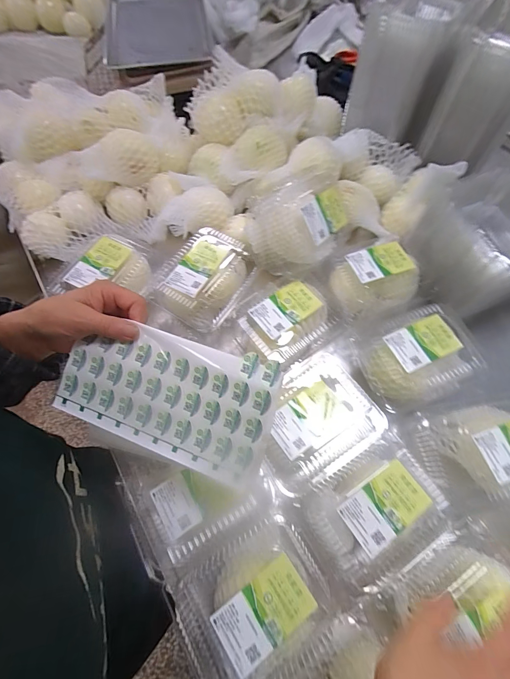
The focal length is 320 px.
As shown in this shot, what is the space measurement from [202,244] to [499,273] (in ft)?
1.45

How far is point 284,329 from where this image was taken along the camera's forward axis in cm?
46.6

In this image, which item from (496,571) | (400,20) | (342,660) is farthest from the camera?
(400,20)

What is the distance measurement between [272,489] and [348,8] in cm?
126.6

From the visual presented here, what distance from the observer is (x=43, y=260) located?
61.8 cm

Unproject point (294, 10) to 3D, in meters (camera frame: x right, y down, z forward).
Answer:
(0.113, -0.938, 0.903)

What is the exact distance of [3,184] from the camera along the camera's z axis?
61.6 cm

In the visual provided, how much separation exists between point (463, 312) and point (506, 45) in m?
0.41

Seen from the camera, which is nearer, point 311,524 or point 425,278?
point 311,524

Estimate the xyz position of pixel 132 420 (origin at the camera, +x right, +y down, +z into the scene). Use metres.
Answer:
(-0.119, 0.079, 0.308)

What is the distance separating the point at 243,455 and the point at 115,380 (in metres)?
0.15

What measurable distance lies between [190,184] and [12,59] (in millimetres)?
619

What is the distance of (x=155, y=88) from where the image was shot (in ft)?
2.23

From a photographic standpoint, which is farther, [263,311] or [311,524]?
[263,311]

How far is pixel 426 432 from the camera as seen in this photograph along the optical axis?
48.1cm

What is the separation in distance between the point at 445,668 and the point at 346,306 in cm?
41.3

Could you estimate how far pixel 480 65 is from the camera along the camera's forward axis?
0.51 meters

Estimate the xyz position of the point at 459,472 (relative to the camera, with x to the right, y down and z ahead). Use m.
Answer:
(0.286, 0.185, 0.442)

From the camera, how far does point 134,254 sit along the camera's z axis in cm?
51.7

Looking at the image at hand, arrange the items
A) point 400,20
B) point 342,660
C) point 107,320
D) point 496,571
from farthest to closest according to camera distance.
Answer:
point 400,20, point 496,571, point 342,660, point 107,320

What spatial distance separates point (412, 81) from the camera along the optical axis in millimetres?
564

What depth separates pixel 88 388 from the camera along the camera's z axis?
31.8 cm

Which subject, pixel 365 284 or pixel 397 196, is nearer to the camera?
pixel 365 284
